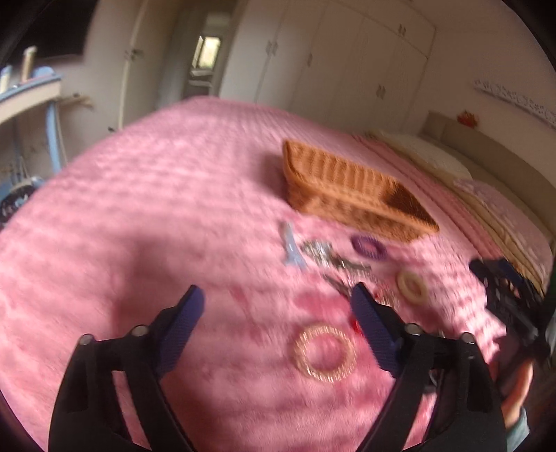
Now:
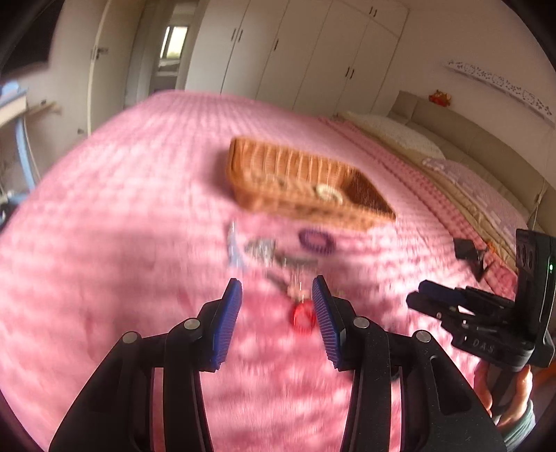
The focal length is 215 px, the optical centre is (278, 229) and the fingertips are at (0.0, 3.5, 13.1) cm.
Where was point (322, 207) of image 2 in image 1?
[378, 211]
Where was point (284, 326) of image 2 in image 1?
[346, 330]
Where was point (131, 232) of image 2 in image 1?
[177, 219]
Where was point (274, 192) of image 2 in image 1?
[332, 192]
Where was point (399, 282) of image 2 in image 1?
[442, 294]
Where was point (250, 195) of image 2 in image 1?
[308, 195]
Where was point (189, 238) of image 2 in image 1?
[243, 231]
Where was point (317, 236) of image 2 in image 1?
[368, 243]
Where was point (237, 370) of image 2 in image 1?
[298, 378]
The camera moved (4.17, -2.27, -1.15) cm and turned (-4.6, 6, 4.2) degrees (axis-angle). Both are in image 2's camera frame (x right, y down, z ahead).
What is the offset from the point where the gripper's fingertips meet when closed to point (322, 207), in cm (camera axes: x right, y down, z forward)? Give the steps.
In image 1: (378, 211)
Lens distortion: too large to triangulate
Estimated depth: about 28.2 cm
Right of the camera: about 6.0 cm
Down from the camera: about -3.0 cm
From the fingertips = (right, down, depth) - fingertips = (6.0, -3.0, 28.2) - (0.0, 3.5, 13.1) = (6.0, -6.5, 15.1) cm
Between the fingers? no
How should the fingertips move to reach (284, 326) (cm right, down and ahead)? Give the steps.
In image 1: (346, 330)
Lens distortion: too large to triangulate
Estimated depth: about 19.1 cm
Right of the camera: about 0.6 cm
Down from the camera: about 9.3 cm
From the fingertips = (right, down, depth) - fingertips = (0.6, 9.3, 19.1) - (0.0, 3.5, 13.1) = (0.6, 5.8, 6.0) cm
Between the fingers? no
